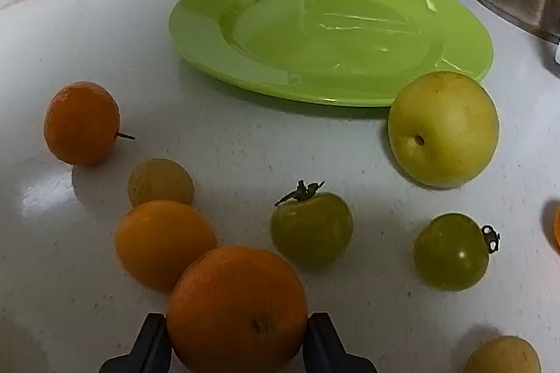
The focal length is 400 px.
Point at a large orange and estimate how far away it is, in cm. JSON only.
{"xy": [236, 315], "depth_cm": 10.3}
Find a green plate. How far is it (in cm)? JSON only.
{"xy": [323, 30], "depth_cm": 25.4}
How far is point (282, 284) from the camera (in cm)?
10.9
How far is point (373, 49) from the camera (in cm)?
23.5
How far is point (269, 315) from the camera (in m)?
0.10
